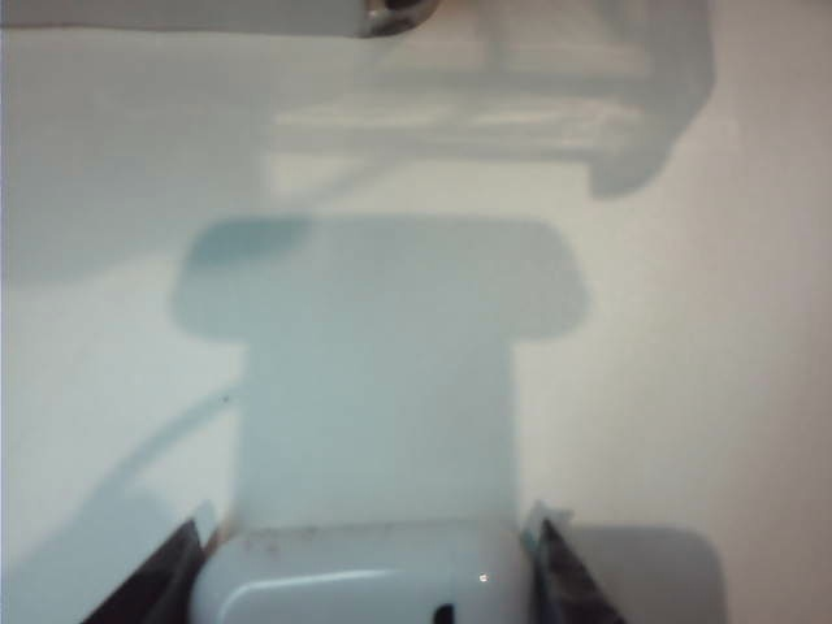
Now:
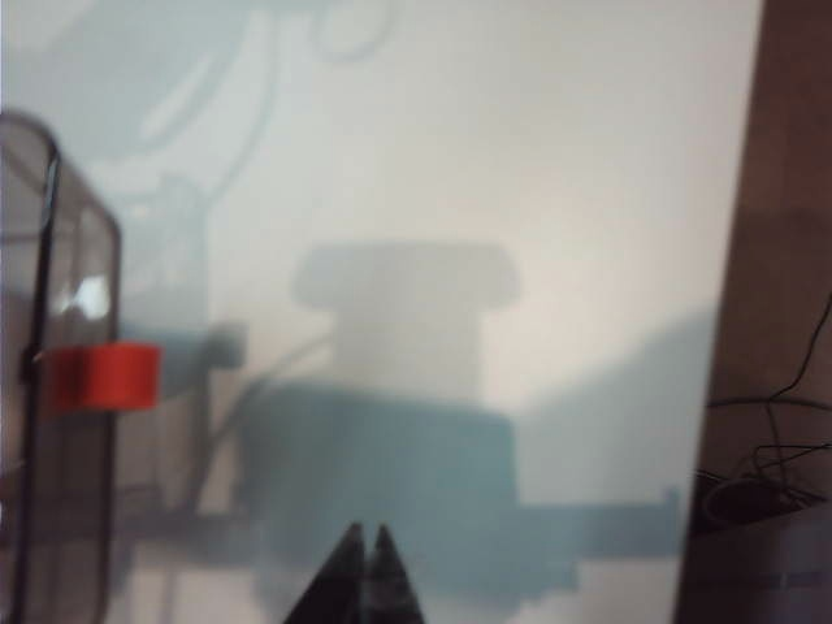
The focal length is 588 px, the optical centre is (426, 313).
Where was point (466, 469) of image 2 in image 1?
out of view
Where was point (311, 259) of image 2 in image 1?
out of view
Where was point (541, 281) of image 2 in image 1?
out of view
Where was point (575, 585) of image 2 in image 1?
out of view
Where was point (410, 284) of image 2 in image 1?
out of view
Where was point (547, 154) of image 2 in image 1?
out of view
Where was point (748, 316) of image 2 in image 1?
out of view
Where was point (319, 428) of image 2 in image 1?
out of view
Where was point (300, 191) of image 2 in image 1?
out of view
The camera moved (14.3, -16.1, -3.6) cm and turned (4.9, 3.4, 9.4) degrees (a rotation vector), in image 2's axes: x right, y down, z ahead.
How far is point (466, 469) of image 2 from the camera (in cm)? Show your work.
Same point in image 1: out of view, so can't triangulate
Depth ~ 20.0 cm
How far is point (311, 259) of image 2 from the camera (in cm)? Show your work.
Same point in image 1: out of view, so can't triangulate
Depth ~ 22.8 cm
